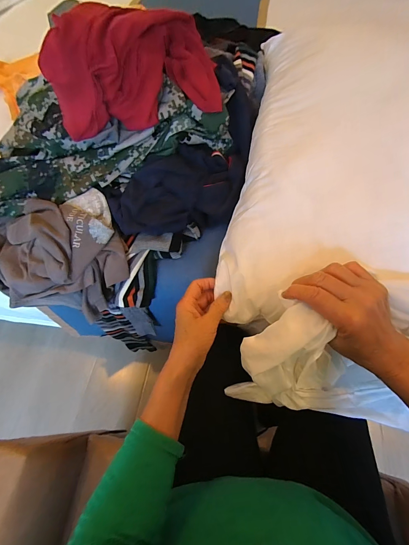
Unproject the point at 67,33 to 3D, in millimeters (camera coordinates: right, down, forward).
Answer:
(-199, -349, 418)

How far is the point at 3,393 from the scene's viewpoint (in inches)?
39.53

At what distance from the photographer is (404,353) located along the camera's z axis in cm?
28.9

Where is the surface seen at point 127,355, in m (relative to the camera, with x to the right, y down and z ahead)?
(-0.280, 0.305, 1.007)

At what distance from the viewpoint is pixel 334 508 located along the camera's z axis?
37.4cm

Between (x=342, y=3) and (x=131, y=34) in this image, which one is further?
(x=342, y=3)

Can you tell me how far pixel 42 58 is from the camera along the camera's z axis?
0.44 m

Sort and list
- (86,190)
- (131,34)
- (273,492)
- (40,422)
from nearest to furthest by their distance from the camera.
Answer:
(273,492)
(131,34)
(86,190)
(40,422)

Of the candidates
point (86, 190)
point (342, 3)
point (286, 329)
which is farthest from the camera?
point (342, 3)

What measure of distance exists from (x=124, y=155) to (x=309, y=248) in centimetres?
36.4

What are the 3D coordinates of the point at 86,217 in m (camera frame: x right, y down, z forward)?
(-0.204, -0.094, 0.484)

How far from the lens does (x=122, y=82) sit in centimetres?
45.8

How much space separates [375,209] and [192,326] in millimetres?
272

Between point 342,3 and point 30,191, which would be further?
point 342,3

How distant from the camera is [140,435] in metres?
0.33

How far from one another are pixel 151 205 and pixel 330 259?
0.31 meters

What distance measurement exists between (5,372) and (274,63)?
1.28 m

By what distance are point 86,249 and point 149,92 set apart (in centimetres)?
28.3

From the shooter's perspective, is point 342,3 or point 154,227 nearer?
point 154,227

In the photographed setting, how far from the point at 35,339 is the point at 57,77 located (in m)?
0.93

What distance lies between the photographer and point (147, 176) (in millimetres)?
495

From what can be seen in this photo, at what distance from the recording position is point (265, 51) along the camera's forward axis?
0.66 m

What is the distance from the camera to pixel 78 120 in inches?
18.29
